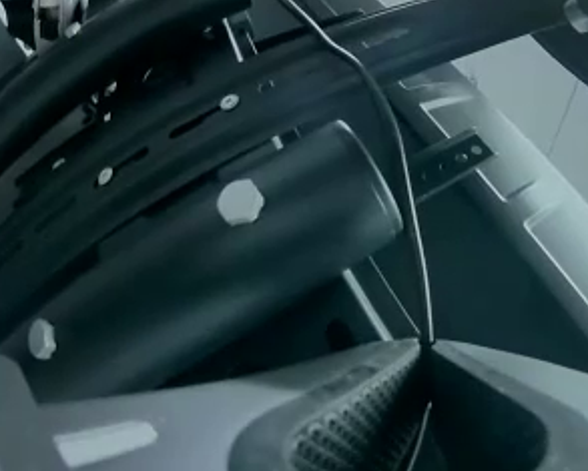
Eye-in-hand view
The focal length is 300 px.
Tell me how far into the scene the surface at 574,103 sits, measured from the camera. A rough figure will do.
That's 96 centimetres.

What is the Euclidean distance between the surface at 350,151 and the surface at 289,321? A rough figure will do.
They're about 8 centimetres apart.

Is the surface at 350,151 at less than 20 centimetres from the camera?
yes

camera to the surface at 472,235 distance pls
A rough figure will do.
20 centimetres from the camera.

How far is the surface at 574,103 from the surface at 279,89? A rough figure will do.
About 166 centimetres, straight-line.

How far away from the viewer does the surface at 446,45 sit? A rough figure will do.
The camera is 15 centimetres from the surface at 446,45.

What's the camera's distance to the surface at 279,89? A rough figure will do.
Somewhere near 17 centimetres.

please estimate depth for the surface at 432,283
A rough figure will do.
Close to 19 centimetres.

